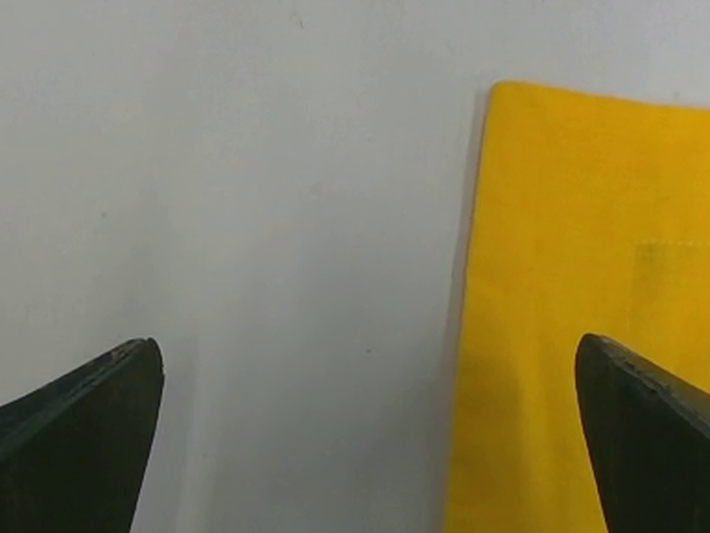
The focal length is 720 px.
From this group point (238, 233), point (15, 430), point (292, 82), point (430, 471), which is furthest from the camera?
point (292, 82)

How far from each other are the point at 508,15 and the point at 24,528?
20.1 cm

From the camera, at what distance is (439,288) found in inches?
7.61

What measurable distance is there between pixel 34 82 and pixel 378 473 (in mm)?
160

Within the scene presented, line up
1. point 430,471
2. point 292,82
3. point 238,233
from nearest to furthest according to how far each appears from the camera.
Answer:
point 430,471
point 238,233
point 292,82

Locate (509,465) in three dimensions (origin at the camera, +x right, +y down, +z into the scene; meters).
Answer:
(0.037, 0.048, 0.174)

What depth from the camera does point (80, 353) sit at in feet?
0.62

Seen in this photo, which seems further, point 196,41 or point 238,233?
point 196,41

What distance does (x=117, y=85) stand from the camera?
0.22m

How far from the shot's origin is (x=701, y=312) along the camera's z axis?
187mm

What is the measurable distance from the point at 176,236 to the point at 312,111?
0.06 m

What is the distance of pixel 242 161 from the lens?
0.21 metres

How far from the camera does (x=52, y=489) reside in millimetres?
100

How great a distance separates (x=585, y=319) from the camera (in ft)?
0.61

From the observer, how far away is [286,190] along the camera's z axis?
0.21 meters

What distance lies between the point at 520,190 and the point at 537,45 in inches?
2.13

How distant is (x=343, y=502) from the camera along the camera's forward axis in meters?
0.17

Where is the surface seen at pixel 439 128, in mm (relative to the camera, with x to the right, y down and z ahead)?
(25, -41, 214)

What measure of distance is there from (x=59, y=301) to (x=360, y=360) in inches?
3.28

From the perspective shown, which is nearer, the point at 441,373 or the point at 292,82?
the point at 441,373

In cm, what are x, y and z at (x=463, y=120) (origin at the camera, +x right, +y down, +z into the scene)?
(3.2, -4.3, 21.4)

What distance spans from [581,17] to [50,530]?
0.21m

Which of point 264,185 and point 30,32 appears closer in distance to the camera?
point 264,185
